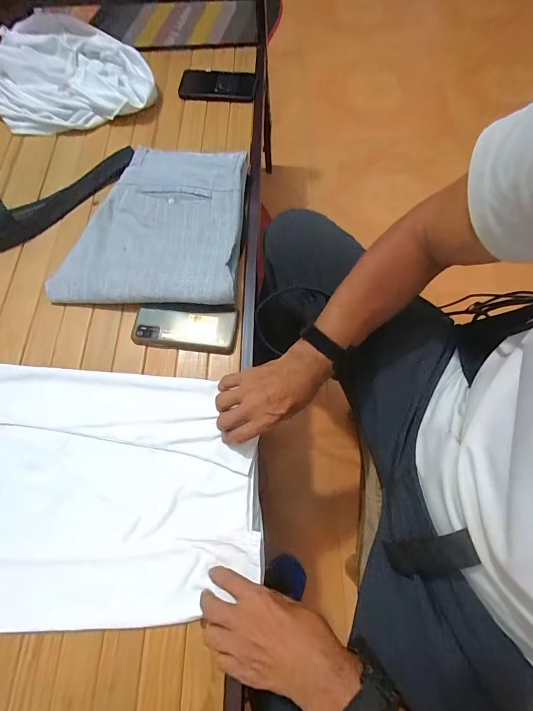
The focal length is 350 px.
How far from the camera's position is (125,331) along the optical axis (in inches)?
23.12

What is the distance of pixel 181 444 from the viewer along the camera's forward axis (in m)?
0.499

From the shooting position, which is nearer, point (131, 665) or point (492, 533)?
point (492, 533)

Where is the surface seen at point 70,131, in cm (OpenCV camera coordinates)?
(-39.8, -45.6, 70.7)

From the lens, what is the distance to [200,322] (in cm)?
56.2

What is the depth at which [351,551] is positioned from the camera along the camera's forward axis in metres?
0.804

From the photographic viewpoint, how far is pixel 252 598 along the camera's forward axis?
0.384 m

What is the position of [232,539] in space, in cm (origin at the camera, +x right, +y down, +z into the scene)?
(-4.3, 22.9, 45.6)

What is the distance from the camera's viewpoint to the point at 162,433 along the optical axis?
1.653ft

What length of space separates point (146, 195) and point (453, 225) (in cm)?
50.0

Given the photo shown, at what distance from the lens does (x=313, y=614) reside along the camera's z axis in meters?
0.378

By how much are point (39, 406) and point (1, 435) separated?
0.207ft

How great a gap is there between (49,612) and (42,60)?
3.305 feet

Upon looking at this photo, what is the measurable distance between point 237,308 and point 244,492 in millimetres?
271

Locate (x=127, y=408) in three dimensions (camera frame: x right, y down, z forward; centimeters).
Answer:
(-20.2, 7.6, 52.3)

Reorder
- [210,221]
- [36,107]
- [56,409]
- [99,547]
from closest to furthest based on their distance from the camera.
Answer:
[99,547]
[56,409]
[210,221]
[36,107]

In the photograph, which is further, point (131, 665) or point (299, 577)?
point (299, 577)

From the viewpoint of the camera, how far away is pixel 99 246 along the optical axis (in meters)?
0.586

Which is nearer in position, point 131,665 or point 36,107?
point 131,665

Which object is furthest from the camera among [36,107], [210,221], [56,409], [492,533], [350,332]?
[36,107]

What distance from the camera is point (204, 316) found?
0.564m

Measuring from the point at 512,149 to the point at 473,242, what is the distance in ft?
0.274

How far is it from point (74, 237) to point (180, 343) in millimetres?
288
